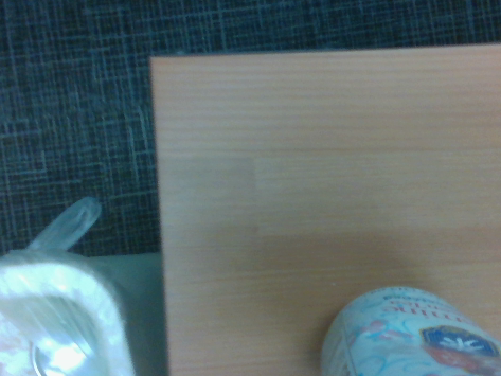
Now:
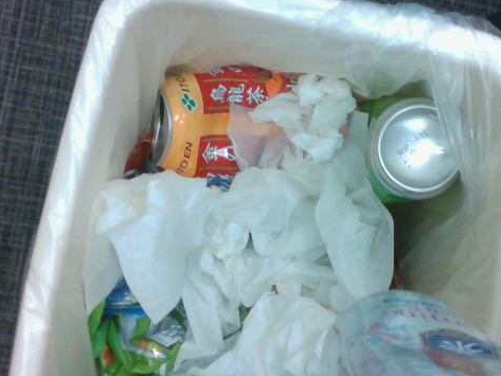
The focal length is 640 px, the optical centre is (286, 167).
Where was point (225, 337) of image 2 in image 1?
out of view
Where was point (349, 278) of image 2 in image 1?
out of view
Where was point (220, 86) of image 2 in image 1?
out of view
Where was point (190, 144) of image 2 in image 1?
out of view
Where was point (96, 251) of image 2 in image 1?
out of view
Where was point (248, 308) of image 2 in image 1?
out of view
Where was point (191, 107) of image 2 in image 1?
out of view
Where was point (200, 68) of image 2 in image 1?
out of view
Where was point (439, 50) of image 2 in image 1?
[2, 293]
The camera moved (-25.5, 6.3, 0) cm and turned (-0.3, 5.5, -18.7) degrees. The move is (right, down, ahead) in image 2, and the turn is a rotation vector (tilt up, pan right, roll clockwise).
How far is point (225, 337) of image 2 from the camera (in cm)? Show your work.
Match in image 1: out of view, so can't triangulate
Depth by eye ≈ 38.7 cm
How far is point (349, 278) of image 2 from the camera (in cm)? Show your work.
Match in image 1: out of view, so can't triangulate
Depth by eye ≈ 38.7 cm
